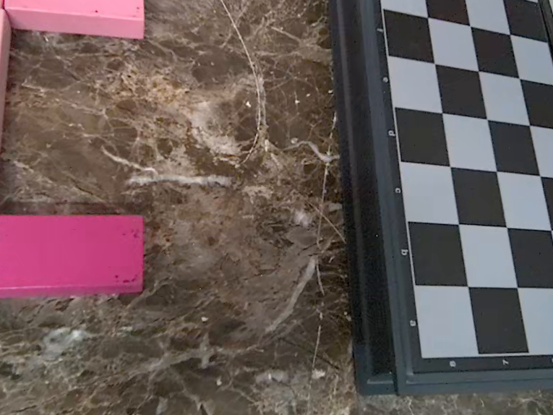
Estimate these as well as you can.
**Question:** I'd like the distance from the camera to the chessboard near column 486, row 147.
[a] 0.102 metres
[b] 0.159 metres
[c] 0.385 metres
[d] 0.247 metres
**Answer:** d

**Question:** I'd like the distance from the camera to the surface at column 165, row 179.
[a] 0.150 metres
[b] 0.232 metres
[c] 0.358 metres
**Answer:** b

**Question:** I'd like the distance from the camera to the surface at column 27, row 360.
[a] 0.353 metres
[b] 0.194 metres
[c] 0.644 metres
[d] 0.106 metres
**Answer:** b

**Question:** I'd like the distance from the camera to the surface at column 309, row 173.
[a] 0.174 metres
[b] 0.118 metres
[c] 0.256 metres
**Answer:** c

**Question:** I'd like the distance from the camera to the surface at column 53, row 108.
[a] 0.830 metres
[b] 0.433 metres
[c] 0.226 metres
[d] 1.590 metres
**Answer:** c

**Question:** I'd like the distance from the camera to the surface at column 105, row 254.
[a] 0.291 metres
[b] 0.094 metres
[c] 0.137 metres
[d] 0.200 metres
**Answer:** d

